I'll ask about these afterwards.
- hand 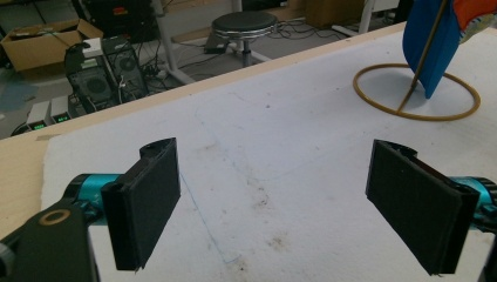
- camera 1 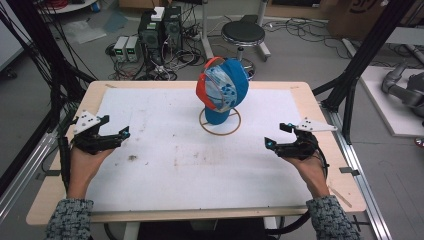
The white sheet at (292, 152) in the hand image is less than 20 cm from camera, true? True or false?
false
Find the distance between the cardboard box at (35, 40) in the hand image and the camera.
183.0 cm
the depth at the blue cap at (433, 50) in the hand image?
30.3 cm
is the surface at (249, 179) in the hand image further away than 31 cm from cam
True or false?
false
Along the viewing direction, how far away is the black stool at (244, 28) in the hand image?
107.8 cm
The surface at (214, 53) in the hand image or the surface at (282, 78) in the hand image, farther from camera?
the surface at (214, 53) in the hand image
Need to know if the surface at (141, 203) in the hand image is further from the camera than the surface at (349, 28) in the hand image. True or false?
false
